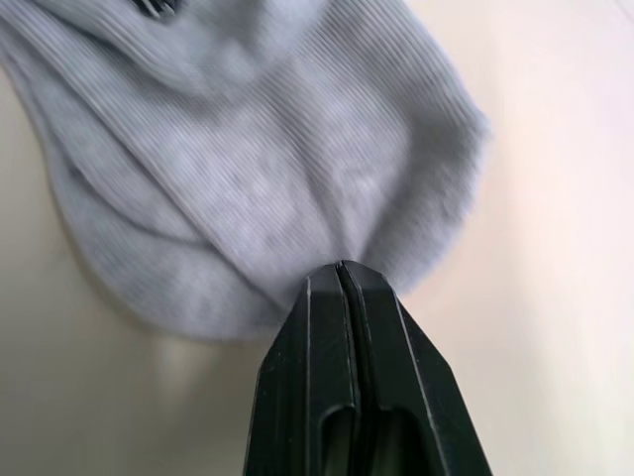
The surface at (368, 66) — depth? 10cm, roughly.
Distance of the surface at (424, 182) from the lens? Approximately 10cm.
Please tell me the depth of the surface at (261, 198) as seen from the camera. The depth is 9cm.
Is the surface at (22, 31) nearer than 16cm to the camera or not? yes
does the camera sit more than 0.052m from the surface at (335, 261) yes
